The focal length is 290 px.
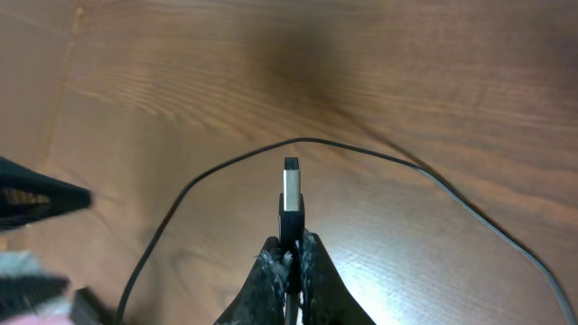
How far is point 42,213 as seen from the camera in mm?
213

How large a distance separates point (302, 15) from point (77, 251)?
26.67 inches

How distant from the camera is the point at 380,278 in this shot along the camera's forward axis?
30.0 cm

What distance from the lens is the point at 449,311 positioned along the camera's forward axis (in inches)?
10.45

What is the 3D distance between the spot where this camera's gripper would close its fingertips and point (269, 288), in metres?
0.03

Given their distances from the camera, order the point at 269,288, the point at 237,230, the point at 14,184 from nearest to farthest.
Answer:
the point at 269,288
the point at 14,184
the point at 237,230

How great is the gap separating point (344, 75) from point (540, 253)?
0.25 metres

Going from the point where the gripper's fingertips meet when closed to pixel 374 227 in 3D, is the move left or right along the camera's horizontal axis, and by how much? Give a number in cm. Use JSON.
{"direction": "right", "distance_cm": 9.3}

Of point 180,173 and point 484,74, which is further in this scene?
point 180,173

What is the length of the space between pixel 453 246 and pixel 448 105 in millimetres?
134

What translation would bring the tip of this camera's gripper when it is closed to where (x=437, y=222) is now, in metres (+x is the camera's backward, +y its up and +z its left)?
(-0.183, -0.024, -0.144)

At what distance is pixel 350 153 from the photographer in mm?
332

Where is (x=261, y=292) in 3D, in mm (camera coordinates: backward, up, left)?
(-62, -28, 5)

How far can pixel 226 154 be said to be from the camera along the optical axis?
0.43m

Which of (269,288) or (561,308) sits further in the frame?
(561,308)

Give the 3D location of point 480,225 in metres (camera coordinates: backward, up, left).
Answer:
(-0.260, -0.058, -0.173)

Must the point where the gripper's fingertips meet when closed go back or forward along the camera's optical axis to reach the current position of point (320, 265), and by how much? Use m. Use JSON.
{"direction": "back", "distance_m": 0.022}

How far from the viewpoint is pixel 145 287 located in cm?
50.2

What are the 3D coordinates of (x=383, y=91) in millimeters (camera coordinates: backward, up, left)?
(-319, 76, -106)

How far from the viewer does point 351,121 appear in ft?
1.10

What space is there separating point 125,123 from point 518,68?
626mm

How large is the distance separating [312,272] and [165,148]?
1.626 ft

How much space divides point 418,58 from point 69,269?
0.80 meters

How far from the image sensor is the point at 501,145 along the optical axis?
0.26 m

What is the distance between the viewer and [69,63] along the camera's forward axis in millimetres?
770

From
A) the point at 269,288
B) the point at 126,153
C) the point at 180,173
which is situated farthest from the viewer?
the point at 126,153

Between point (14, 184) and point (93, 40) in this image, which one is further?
point (93, 40)
